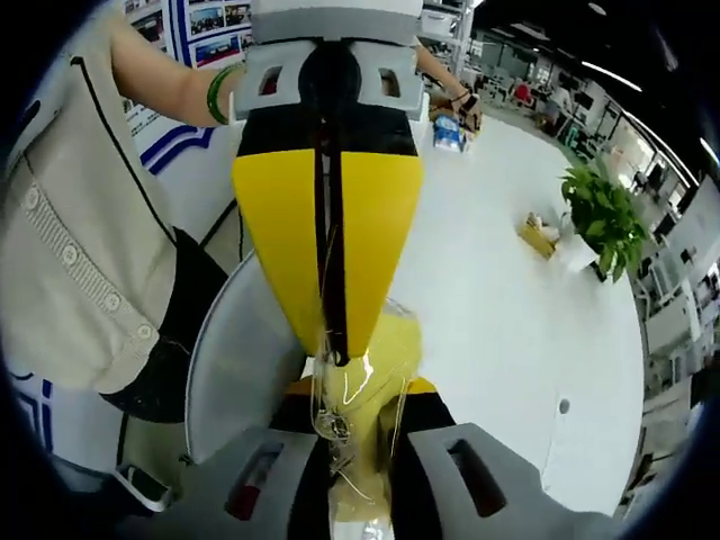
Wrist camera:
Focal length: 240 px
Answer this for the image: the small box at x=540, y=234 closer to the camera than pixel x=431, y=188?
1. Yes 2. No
1
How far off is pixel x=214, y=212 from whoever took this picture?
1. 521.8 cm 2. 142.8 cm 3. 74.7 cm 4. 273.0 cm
2
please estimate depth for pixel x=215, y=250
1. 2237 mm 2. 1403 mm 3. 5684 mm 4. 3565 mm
2
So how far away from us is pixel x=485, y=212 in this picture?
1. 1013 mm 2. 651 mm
2
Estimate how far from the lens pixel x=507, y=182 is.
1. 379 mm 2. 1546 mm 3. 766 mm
3
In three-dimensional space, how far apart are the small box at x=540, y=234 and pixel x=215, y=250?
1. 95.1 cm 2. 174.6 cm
2
